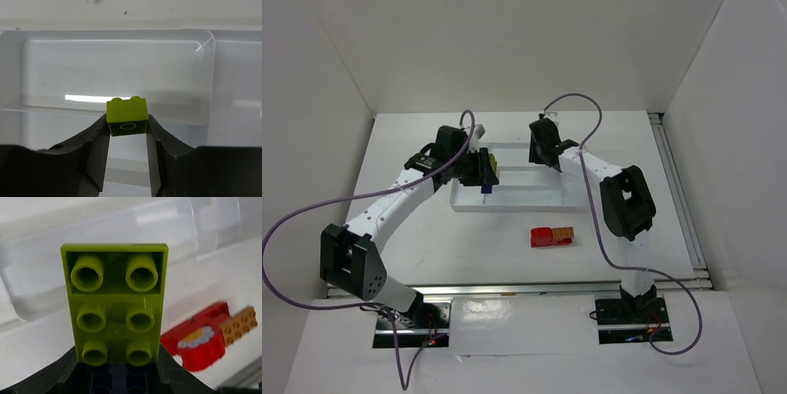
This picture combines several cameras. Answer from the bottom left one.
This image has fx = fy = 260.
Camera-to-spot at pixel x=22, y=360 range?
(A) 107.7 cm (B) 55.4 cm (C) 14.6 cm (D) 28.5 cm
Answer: D
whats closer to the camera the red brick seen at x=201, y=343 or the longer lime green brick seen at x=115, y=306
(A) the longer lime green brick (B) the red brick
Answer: A
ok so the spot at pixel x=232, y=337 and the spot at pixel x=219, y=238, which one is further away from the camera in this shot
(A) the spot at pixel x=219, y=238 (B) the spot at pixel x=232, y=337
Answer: A
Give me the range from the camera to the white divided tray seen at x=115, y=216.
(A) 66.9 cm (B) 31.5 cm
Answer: B
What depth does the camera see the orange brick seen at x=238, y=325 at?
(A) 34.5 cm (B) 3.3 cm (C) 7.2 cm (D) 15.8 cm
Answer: A
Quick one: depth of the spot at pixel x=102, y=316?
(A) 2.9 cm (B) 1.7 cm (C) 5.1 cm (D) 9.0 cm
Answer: D
